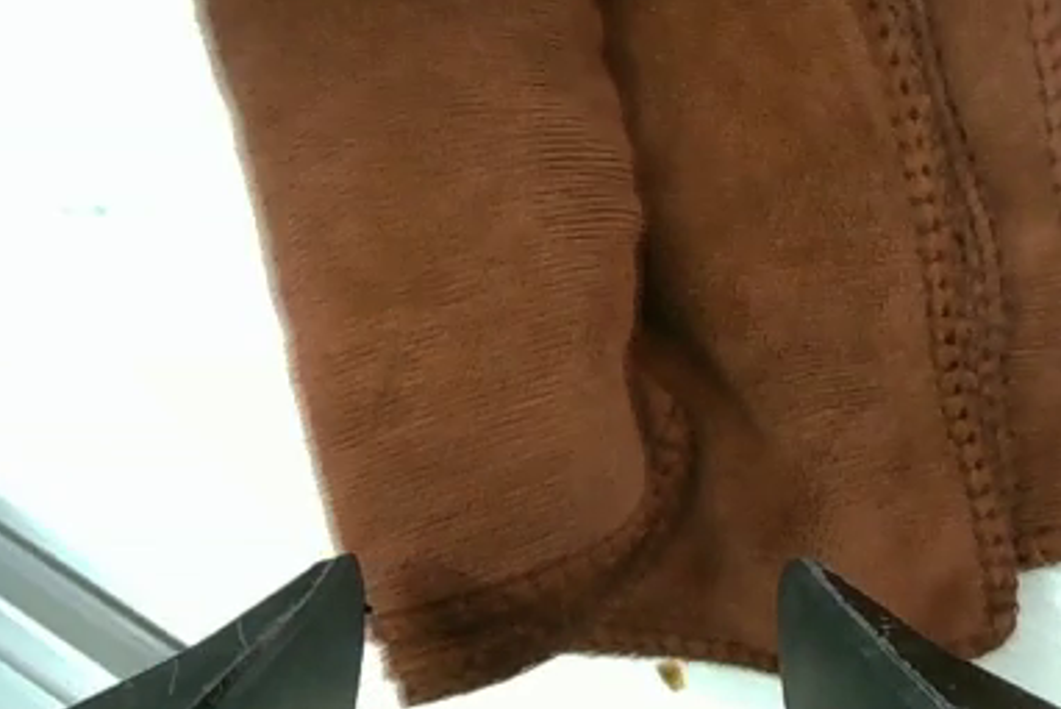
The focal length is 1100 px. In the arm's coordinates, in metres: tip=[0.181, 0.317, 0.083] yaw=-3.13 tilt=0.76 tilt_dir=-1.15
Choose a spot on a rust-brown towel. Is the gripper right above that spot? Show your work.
Rust-brown towel: at (695, 271)
Spot straight below the gripper: (637, 532)
Error right in the image: about 0.003 m
Error up in the image: about 0.042 m
Image right, in the arm's axes = (cos(yaw), sin(yaw)) = (cos(-3.13), sin(-3.13)) = (-1.000, -0.012)
Image up, in the arm's axes = (-sin(yaw), cos(yaw)) = (0.012, -1.000)
Move = error right * image right + error up * image up = 0.003 * (-1.000, -0.012) + 0.042 * (0.012, -1.000) = (-0.002, -0.042) m
New position = tip + move = (0.181, 0.317) + (-0.002, -0.042) = (0.179, 0.275) m
Distance to move = sqrt((-0.002)^2 + (-0.042)^2) = 0.042 m
Lined up (within 0.02 m)? 0.042 >= 0.02, so no
